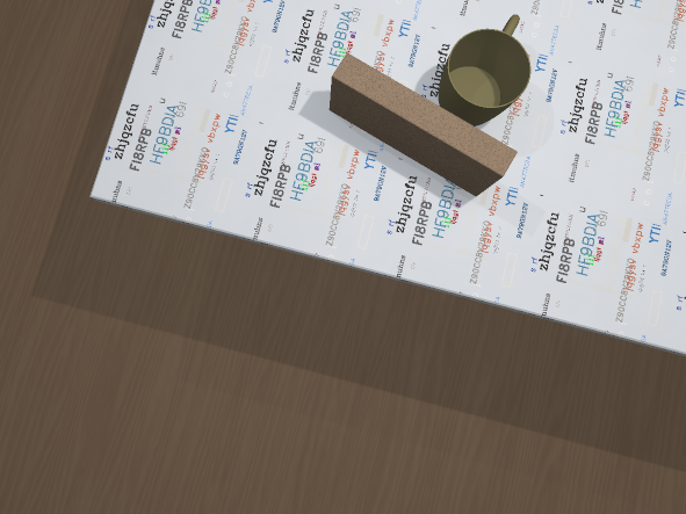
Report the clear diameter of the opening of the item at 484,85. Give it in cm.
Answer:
8.2 centimetres
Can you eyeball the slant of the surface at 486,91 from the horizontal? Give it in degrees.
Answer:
0 degrees
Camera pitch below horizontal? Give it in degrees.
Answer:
83 degrees
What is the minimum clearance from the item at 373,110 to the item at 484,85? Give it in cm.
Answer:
2.6 centimetres
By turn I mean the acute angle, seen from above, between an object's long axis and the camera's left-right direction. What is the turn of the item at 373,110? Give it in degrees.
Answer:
31 degrees
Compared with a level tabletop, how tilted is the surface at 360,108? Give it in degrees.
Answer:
90 degrees
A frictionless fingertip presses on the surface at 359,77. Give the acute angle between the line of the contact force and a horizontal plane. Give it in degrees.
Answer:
90 degrees
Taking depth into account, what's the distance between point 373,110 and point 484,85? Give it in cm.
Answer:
15.9 centimetres
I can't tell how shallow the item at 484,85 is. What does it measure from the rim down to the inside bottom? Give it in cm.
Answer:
7.4 centimetres
